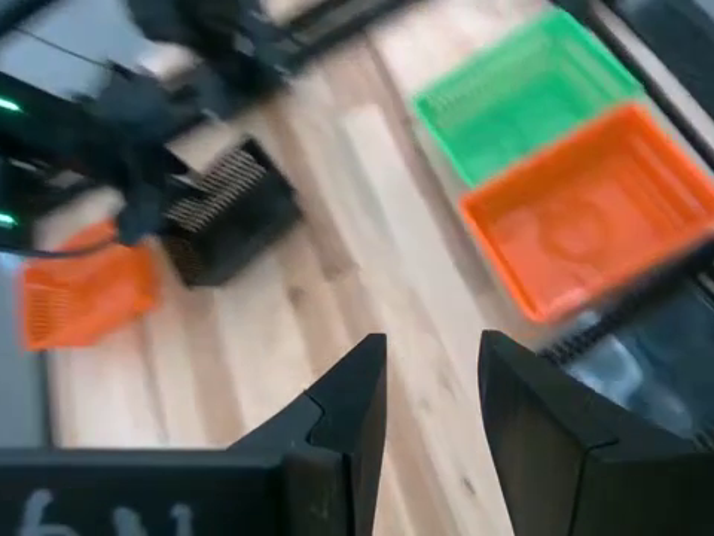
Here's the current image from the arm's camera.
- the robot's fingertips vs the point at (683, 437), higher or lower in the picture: Higher
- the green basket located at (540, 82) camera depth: 44.8 cm
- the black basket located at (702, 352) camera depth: 35.6 cm
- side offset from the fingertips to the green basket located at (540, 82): 13.3 cm to the right
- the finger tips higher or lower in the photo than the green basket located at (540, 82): Lower
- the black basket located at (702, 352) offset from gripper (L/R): 22.5 cm to the right
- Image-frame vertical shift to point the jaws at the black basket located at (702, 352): Down
